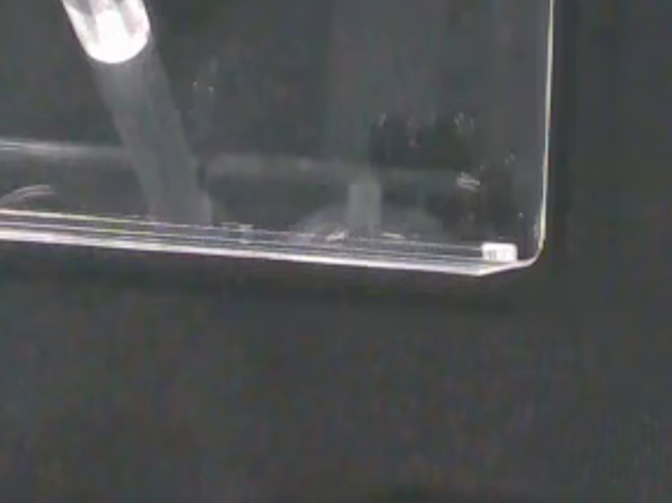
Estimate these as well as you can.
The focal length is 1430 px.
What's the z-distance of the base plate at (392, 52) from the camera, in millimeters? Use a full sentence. The base plate at (392, 52) sits 327 mm from the camera.
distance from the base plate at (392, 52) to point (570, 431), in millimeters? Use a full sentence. The estimated distance from point (570, 431) to the base plate at (392, 52) is 95 mm.
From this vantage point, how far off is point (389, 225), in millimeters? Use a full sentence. In camera coordinates, point (389, 225) has a depth of 315 mm.
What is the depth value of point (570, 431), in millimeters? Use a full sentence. Along the camera's viewing axis, point (570, 431) is 301 mm out.
